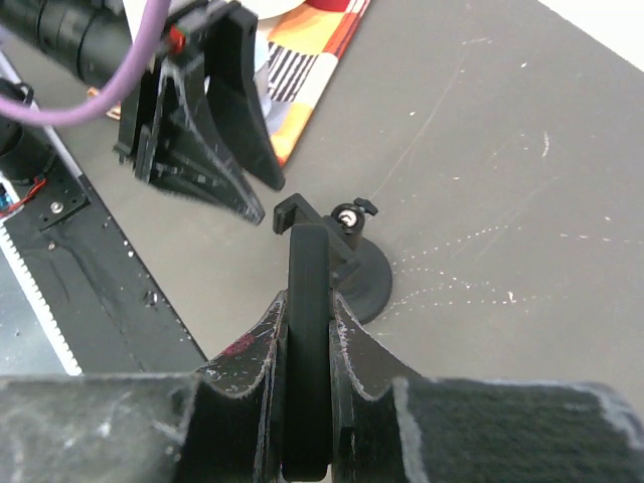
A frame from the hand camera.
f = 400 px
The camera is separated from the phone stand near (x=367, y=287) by 45.2 cm.
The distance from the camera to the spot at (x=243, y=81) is 25.0 cm.
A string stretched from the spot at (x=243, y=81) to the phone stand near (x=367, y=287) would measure 27.3 cm.
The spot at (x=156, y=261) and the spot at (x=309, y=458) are 42.9 cm apart.
